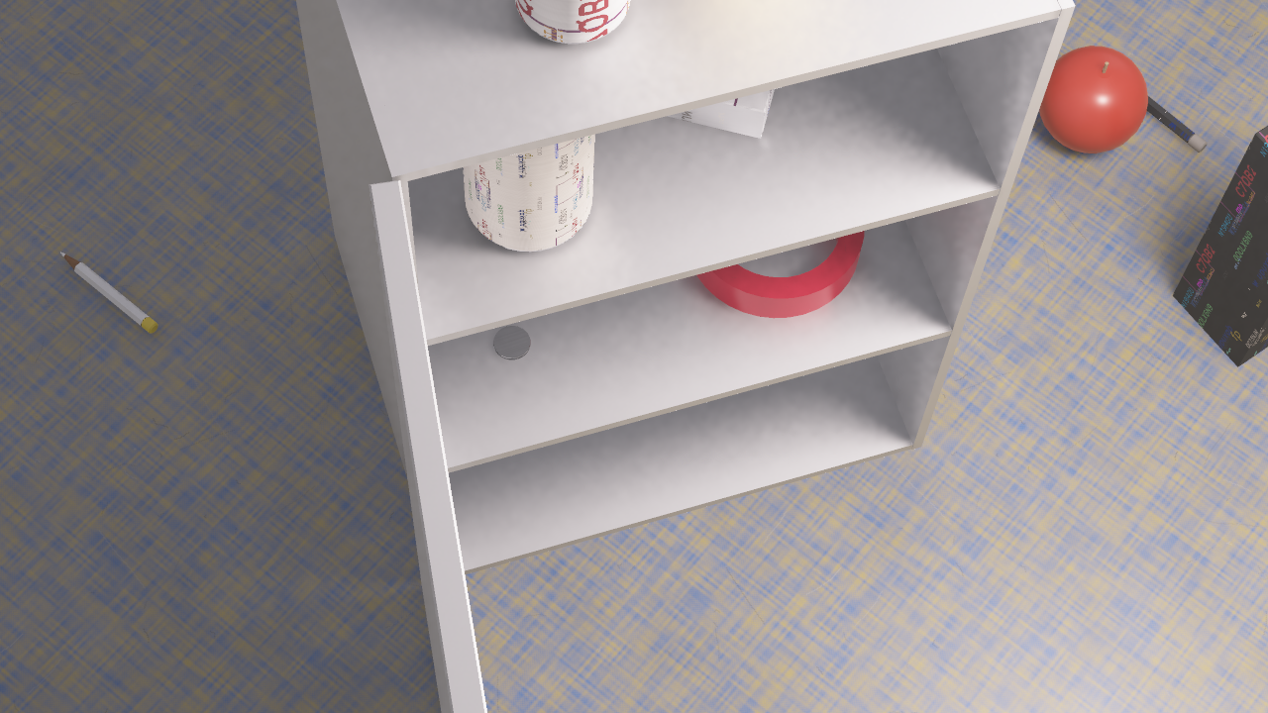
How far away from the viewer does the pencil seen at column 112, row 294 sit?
5.0 feet.
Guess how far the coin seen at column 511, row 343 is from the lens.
4.4 feet.
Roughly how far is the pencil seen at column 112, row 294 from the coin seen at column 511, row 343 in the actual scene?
1.1 feet.
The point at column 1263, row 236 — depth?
4.7 feet.
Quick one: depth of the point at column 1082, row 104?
5.1 feet.
